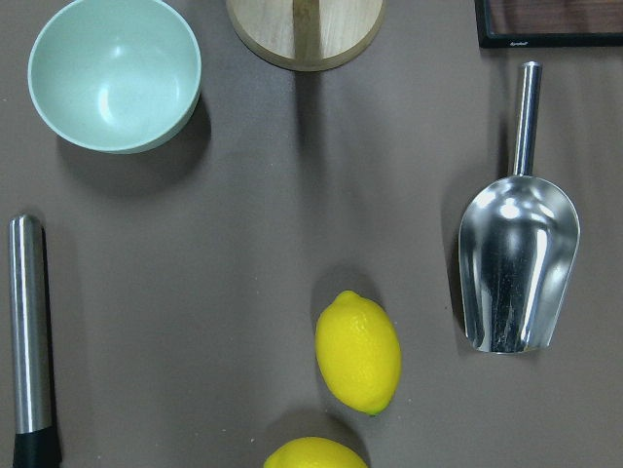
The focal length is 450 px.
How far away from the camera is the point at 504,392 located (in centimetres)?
38.0

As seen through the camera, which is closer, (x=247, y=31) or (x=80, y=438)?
(x=80, y=438)

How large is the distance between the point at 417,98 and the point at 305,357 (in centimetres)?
25.3

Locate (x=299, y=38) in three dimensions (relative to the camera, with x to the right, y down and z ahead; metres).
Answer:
(-0.012, -0.177, 0.411)

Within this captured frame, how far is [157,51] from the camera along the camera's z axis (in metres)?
0.40

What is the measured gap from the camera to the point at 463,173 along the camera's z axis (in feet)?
1.33

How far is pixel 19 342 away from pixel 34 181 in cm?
13.8

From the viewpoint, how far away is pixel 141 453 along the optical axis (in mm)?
364

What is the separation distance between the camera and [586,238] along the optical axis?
401mm

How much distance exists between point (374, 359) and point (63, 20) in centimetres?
35.9

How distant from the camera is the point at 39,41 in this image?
0.35 m

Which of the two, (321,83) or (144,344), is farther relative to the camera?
(321,83)

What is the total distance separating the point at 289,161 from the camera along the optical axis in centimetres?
40.3

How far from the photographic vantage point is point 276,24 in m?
0.41

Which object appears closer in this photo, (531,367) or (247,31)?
(531,367)

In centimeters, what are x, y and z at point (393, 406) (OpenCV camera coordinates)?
(6.8, 14.5, 37.6)

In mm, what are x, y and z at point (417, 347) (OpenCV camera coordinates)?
(89, 98, 383)

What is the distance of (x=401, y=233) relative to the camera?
1.303 feet

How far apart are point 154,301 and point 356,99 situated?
25.3 centimetres

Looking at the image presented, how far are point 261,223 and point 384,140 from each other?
135mm

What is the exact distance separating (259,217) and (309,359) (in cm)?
12.8
